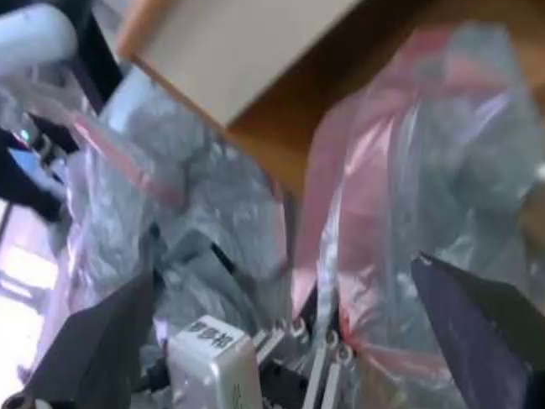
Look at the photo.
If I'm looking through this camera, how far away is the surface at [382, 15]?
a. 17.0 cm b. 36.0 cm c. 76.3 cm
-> c
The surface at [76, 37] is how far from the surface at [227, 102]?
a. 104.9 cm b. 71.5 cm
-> a
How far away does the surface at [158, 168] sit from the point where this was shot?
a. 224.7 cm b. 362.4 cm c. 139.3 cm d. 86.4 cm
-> d
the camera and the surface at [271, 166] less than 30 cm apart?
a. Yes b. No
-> b
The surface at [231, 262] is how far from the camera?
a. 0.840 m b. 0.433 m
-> a
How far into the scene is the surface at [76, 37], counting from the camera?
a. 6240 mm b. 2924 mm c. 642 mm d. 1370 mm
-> d
